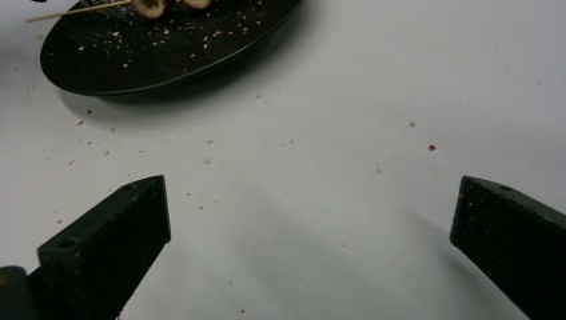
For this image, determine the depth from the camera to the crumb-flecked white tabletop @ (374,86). Its depth is about 0.158 m.
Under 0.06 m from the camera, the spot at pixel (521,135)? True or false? false
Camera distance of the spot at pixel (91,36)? Somewhere near 0.230 m.
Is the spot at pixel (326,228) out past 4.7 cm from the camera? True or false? true
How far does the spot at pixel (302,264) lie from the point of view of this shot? Looks like 0.111 m.
